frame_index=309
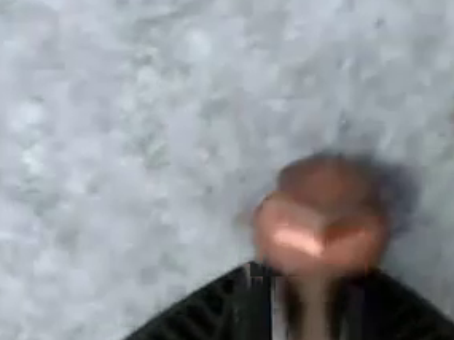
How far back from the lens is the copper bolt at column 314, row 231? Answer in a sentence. The copper bolt at column 314, row 231 sits 9.9 centimetres from the camera.
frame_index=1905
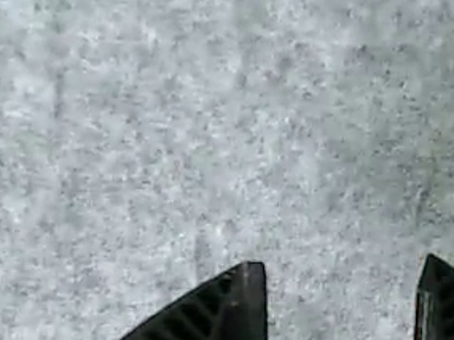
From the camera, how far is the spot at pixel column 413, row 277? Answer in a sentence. Along the camera's viewing axis, the spot at pixel column 413, row 277 is 15.2 centimetres out.
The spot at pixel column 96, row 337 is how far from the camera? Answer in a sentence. The distance from the camera to the spot at pixel column 96, row 337 is 16.2 centimetres.
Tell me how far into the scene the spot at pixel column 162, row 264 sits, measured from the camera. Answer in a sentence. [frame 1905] Along the camera's viewing axis, the spot at pixel column 162, row 264 is 15.6 centimetres out.
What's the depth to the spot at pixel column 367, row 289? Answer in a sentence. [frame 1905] Judging by eye, the spot at pixel column 367, row 289 is 15.4 centimetres from the camera.
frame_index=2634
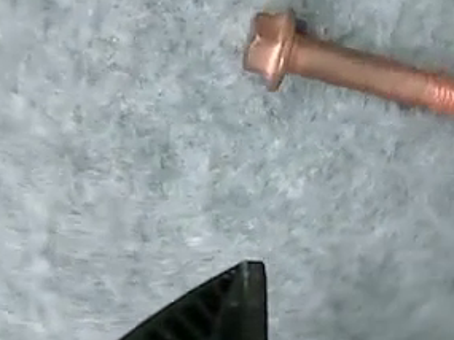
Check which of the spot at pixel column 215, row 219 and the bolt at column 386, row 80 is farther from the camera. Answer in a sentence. Checking the spot at pixel column 215, row 219 against the bolt at column 386, row 80, the farther from the camera turns out to be the spot at pixel column 215, row 219.
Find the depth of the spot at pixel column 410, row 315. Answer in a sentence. The distance from the camera to the spot at pixel column 410, row 315 is 21.1 centimetres.
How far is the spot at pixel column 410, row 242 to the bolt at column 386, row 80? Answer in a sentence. The actual distance between the spot at pixel column 410, row 242 and the bolt at column 386, row 80 is close to 5.2 centimetres.
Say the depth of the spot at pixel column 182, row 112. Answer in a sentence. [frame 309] From the lens, the spot at pixel column 182, row 112 is about 11.0 centimetres away.
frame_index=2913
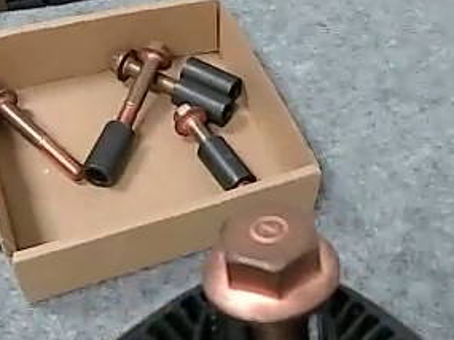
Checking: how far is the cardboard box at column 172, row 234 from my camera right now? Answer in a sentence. The distance between the lens and the cardboard box at column 172, row 234 is 37.4 centimetres.
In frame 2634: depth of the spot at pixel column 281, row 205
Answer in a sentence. The depth at the spot at pixel column 281, row 205 is 20.0 centimetres.
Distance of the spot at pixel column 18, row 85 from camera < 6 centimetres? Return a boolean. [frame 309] false
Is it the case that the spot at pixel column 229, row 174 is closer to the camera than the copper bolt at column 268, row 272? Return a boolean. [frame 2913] false
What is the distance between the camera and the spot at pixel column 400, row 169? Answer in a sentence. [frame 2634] The estimated depth of the spot at pixel column 400, row 169 from the camera is 19.4 centimetres.
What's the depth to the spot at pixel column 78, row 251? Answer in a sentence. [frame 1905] The distance between the lens and the spot at pixel column 78, row 251 is 15.7 centimetres.
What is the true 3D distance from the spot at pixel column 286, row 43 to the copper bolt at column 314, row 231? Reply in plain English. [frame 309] Straight-line distance, the spot at pixel column 286, row 43 to the copper bolt at column 314, row 231: 2.7 centimetres.
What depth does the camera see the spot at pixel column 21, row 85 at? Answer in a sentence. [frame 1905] The camera sees the spot at pixel column 21, row 85 at a depth of 14.8 centimetres.
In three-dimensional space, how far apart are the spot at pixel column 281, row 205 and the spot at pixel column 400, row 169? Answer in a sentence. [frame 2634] The distance from the spot at pixel column 281, row 205 to the spot at pixel column 400, row 169 is 3.4 centimetres.
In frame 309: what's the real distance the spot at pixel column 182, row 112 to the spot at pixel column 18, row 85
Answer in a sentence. The vector from the spot at pixel column 182, row 112 to the spot at pixel column 18, row 85 has a length of 2.6 centimetres.
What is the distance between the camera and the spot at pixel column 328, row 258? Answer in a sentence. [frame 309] From where the picture was taken, the spot at pixel column 328, row 258 is about 10.0 centimetres away.
